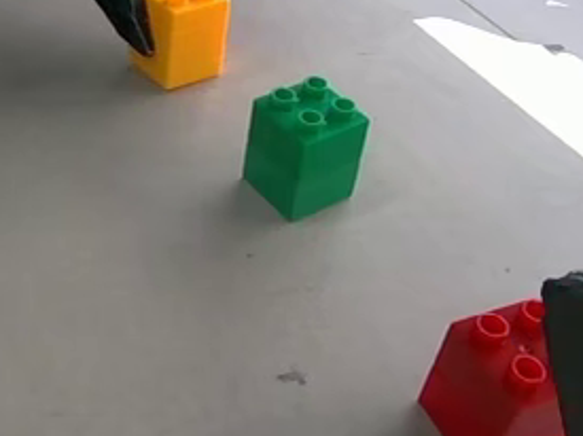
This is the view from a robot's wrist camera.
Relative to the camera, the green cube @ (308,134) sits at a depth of 27.4 cm.
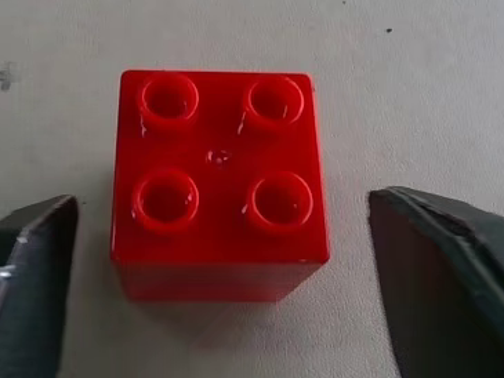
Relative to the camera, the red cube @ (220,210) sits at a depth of 7.8 cm.
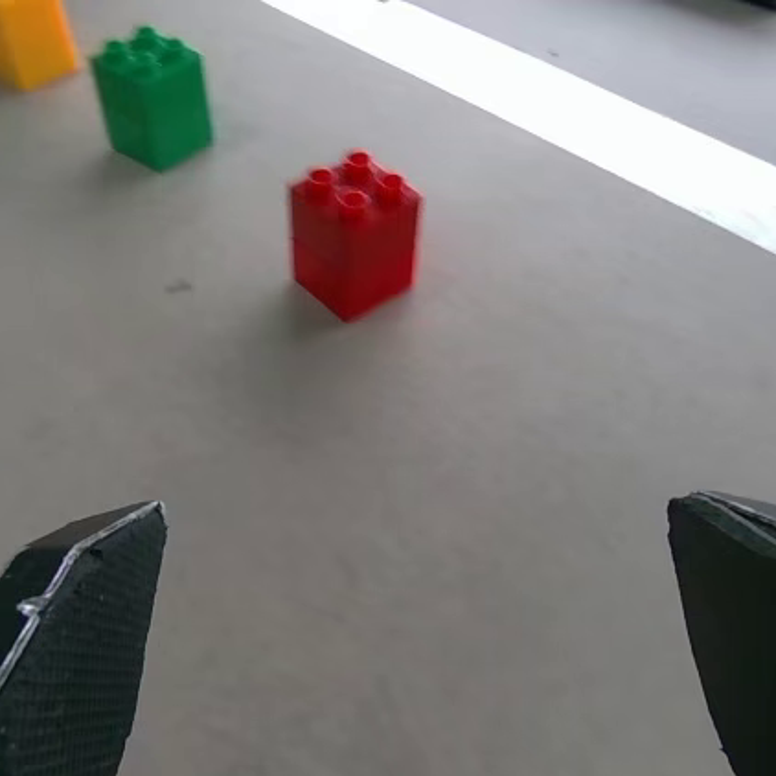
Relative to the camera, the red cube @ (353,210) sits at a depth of 20.2 cm.
